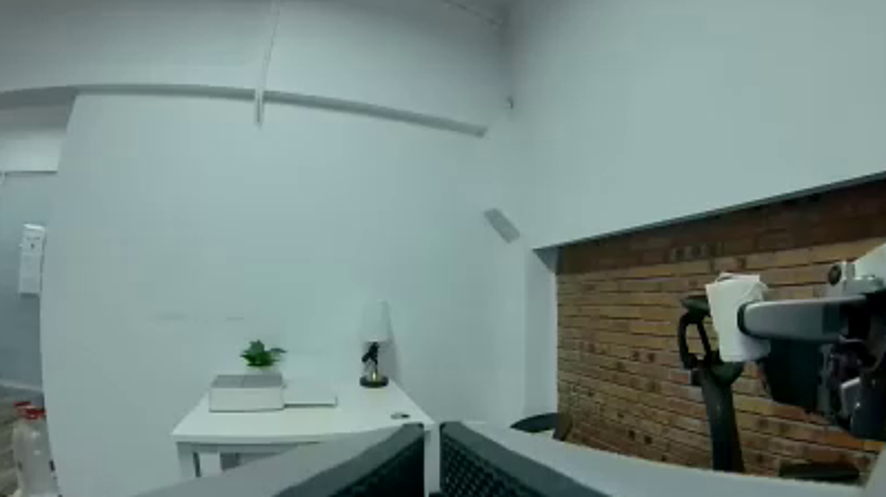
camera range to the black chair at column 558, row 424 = 51.4 in
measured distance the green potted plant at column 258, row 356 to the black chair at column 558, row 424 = 51.9 in
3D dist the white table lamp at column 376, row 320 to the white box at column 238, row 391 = 25.6 in
